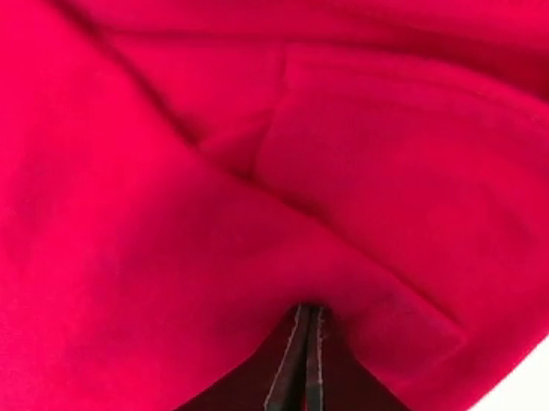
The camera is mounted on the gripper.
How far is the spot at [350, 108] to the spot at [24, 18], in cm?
7.4 centimetres

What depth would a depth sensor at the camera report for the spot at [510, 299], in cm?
12.9 centimetres

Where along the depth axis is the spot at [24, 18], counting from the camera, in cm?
13.6 centimetres

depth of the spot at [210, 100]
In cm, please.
13.2 centimetres

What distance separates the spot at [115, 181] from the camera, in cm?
14.0 centimetres

